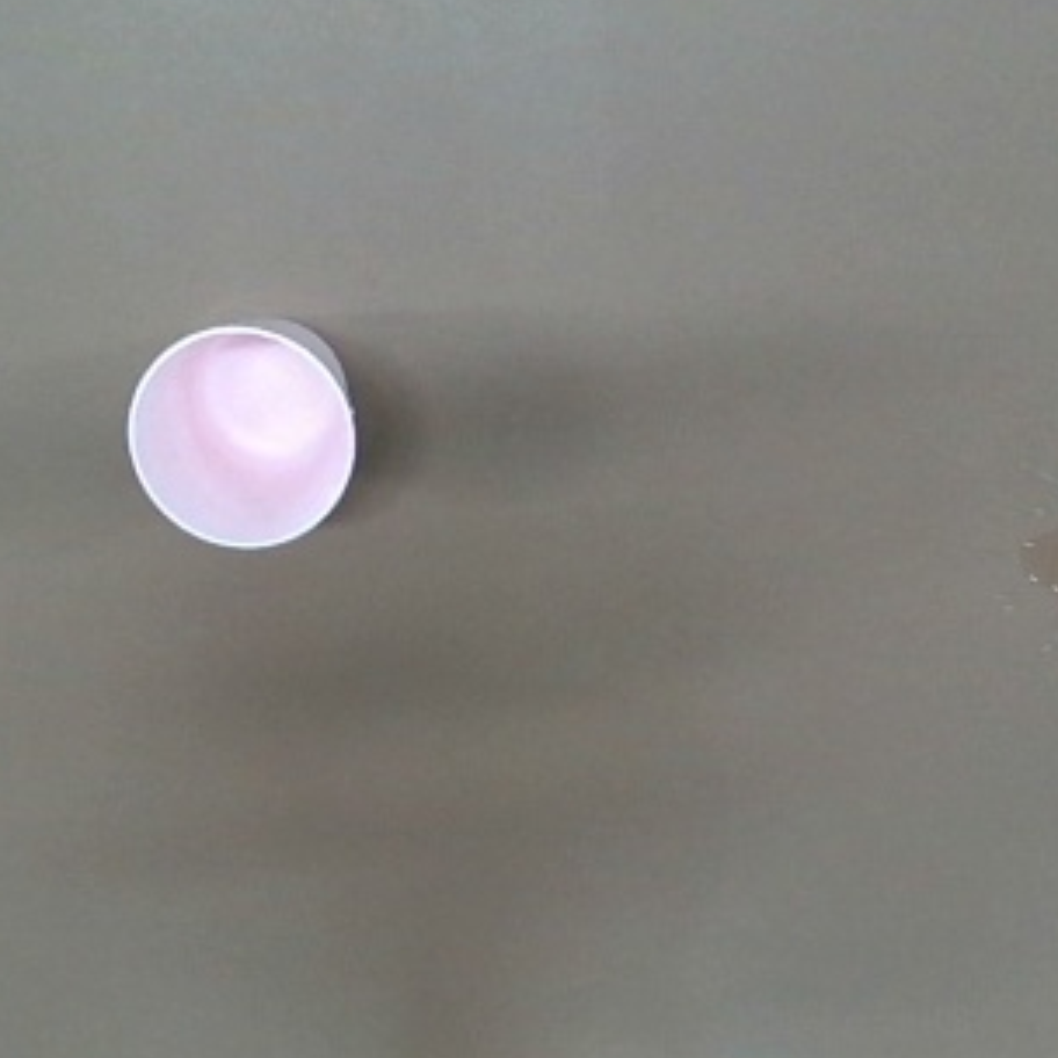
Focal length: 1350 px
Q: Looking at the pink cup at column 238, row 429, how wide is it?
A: 83 millimeters.
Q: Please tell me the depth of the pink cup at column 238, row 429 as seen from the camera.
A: 529 millimeters.
